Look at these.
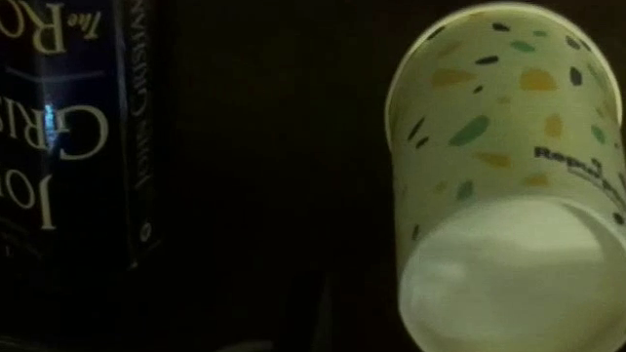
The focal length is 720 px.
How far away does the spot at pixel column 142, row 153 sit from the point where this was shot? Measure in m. About 0.300 m.
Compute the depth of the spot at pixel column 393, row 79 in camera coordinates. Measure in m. About 0.272 m.
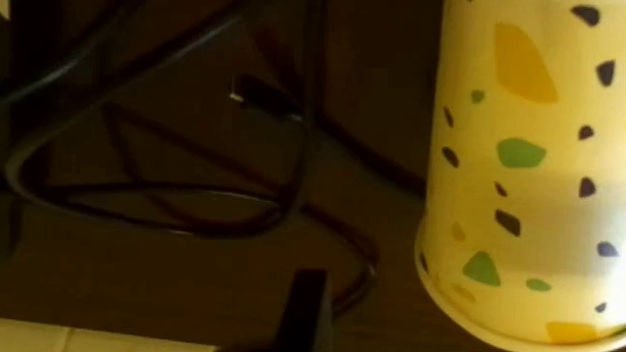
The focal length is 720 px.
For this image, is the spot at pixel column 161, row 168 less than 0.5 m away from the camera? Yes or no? Yes.
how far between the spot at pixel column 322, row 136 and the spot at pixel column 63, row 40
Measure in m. About 0.091 m.
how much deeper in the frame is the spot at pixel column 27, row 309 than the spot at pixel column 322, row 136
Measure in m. About 0.128 m.
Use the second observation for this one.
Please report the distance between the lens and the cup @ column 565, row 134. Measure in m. About 0.162 m.
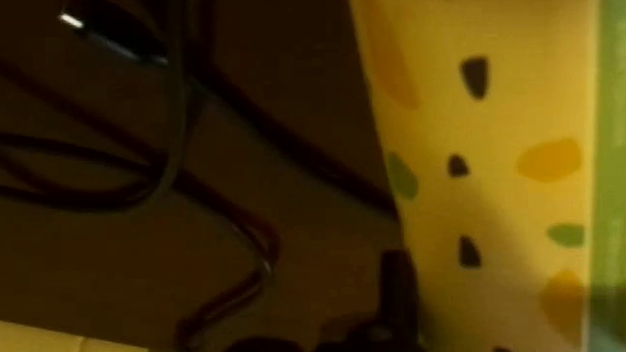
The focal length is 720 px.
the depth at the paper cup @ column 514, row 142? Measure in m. About 0.103 m.
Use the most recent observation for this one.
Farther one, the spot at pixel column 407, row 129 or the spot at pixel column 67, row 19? The spot at pixel column 67, row 19.
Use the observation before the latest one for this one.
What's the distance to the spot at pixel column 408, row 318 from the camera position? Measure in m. About 0.357 m.
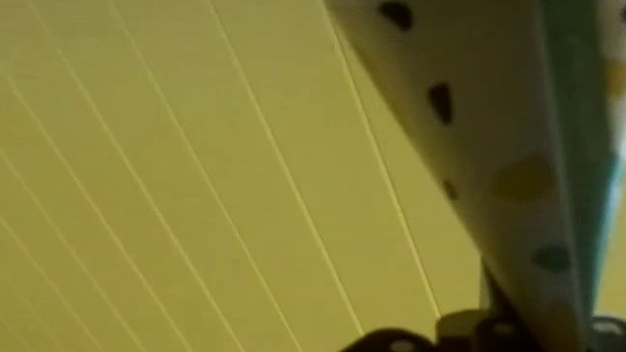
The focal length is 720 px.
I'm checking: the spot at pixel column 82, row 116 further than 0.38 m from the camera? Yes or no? Yes.
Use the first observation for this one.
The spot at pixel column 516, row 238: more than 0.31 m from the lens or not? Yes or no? No.
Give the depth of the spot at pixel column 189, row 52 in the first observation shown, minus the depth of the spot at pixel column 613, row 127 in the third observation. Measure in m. 0.184 m.
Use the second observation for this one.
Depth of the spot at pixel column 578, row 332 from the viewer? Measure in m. About 0.196 m.
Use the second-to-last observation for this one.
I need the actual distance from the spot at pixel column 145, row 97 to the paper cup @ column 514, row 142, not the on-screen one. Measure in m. About 0.137 m.
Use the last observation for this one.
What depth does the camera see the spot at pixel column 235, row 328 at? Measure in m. About 0.717 m.
